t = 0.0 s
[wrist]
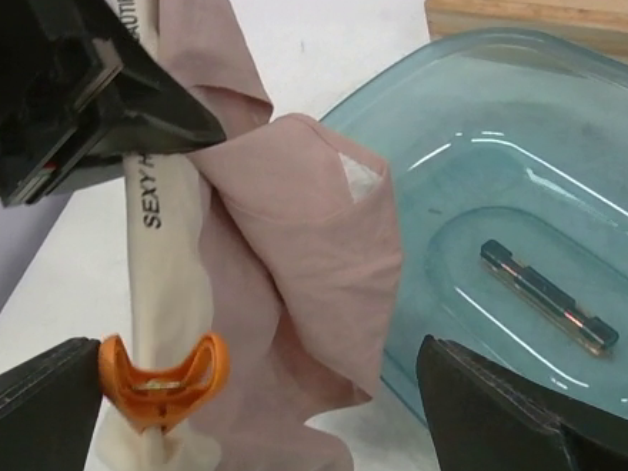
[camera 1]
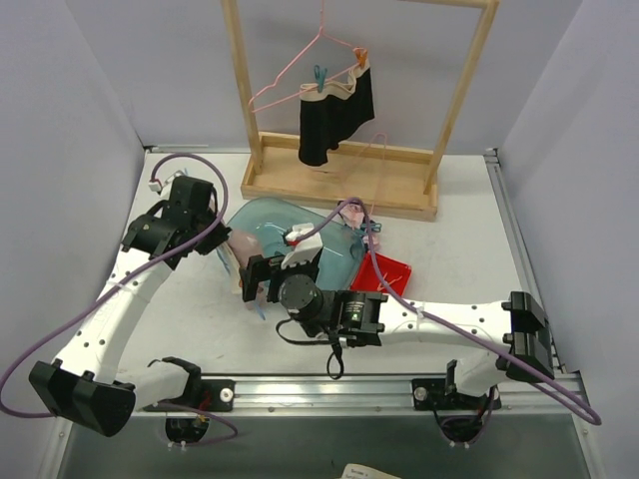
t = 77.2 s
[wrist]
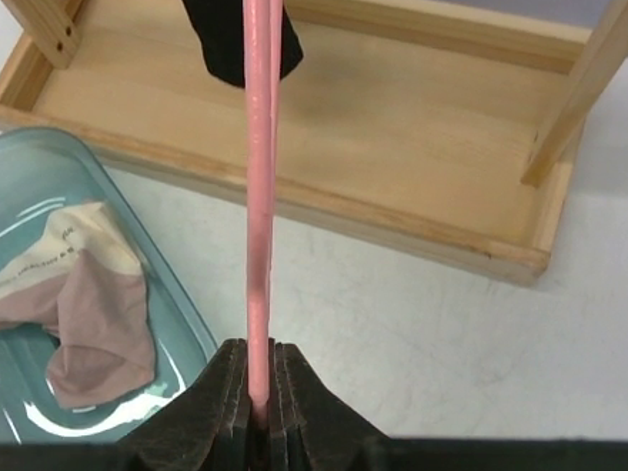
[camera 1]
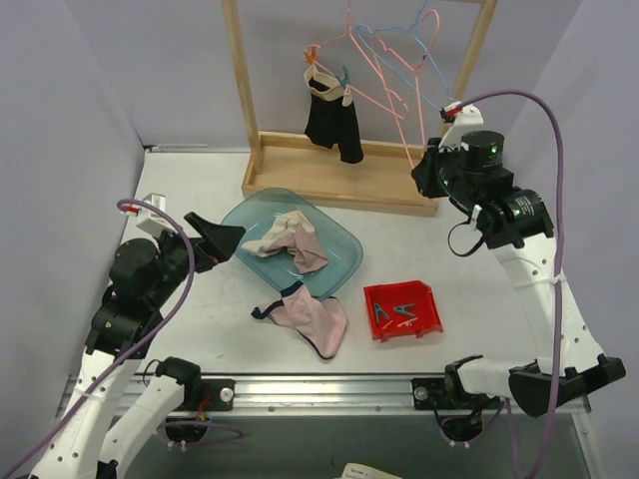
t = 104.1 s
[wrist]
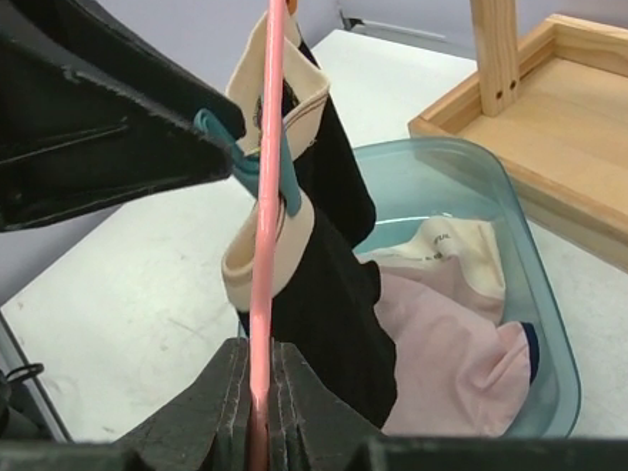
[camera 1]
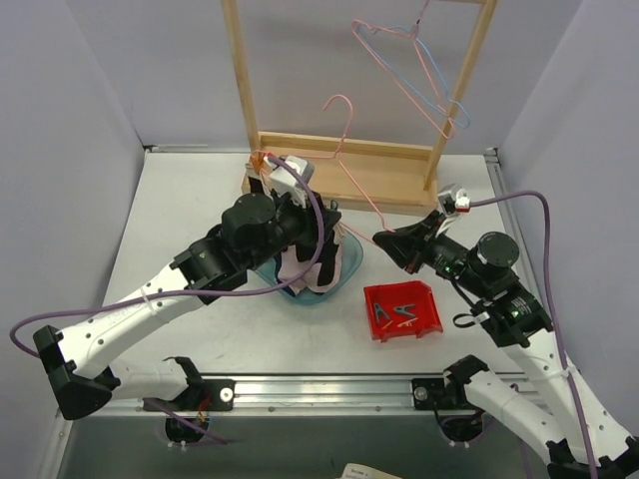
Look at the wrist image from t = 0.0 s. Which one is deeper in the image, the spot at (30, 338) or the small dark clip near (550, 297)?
The spot at (30, 338).
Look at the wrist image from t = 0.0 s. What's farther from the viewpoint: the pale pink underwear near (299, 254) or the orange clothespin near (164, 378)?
The pale pink underwear.
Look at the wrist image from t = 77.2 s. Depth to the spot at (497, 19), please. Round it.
0.55 meters.
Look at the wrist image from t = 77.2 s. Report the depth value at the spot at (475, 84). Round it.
0.58 meters.
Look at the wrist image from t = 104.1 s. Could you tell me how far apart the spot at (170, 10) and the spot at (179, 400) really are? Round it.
0.79 meters.
